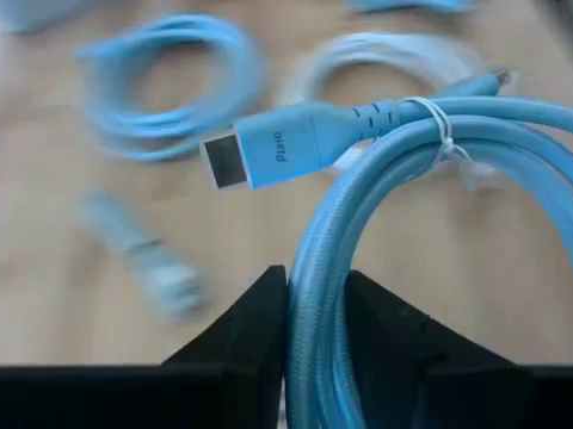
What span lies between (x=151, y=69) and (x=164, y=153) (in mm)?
106

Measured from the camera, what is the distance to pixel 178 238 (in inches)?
10.27

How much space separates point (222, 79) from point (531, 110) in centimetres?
26.8

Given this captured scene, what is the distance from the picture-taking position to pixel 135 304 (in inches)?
9.47

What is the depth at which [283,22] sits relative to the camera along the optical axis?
0.365 metres

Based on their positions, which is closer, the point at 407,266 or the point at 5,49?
the point at 407,266

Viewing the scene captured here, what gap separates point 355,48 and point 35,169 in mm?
274

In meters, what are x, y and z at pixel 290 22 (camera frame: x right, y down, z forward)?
(0.004, -0.182, 0.364)

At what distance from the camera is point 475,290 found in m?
0.226

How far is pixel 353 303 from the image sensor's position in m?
0.090

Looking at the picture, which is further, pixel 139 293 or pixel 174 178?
pixel 174 178

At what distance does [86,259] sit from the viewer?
26.0 cm

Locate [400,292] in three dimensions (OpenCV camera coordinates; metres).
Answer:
(0.067, 0.046, 0.230)

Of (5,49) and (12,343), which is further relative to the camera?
(5,49)

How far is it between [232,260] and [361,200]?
0.534 feet

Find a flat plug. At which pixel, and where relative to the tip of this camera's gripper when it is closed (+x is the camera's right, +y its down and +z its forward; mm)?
(287, 143), offset (-8, -39, -8)

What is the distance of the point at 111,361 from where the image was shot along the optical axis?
224 mm

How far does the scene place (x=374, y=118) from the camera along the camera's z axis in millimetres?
108
